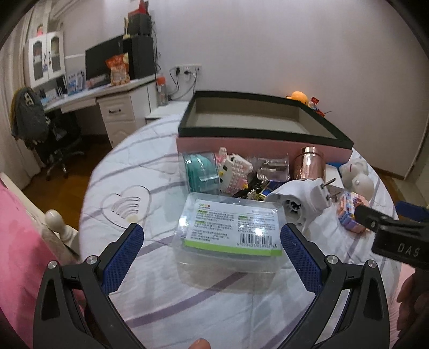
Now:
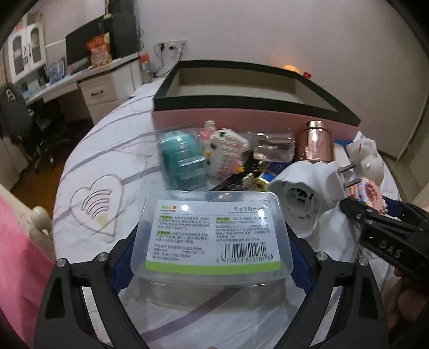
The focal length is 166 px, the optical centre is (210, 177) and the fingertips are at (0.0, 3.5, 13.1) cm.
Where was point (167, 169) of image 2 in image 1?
[191, 182]
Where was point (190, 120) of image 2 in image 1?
[207, 146]
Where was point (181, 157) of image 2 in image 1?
[201, 174]
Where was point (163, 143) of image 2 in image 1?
[189, 162]
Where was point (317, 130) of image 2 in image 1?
[311, 155]
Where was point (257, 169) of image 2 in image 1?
[259, 187]
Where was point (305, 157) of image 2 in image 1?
[299, 177]
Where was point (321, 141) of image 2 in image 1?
[314, 163]
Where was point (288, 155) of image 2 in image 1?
[284, 176]
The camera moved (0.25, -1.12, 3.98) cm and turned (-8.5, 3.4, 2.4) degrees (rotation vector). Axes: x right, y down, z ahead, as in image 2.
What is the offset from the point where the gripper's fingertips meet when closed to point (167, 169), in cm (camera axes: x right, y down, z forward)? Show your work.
Match in image 1: (191, 182)
Lens distortion: too large to triangulate
Depth by eye ≈ 11.4 cm
Right of the camera = (x - centre x) * depth / focal length = (167 - 210) * 11.4 / 166 = -3.0 cm
Down from the camera = (y - centre y) * depth / focal length = (169 - 177) * 11.4 / 166 = -0.5 cm
From the fingertips = (right, down, depth) - fingertips = (-3.0, -0.5, 11.4) - (0.0, 3.5, 13.1) = (-3.0, -4.0, -1.7) cm
Between the fingers? no
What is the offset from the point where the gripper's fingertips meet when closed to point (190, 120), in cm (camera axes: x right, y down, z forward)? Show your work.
Match in image 1: (207, 146)
Lens distortion: small
Corrected for the turn = (207, 146) rotated by (8.5, -3.4, -2.4) degrees = (195, 120)
Disparity in x = 195 - 190 = 5 px, too small to triangulate
Depth by eye ≈ 16.8 cm
Right of the camera ≈ -2.2 cm
Down from the camera ≈ -6.1 cm
From the fingertips = (right, down, depth) - fingertips = (-2.2, -6.1, 16.8) - (0.0, 3.5, 13.1) = (-2.2, -9.6, 3.7) cm
Between the fingers? no
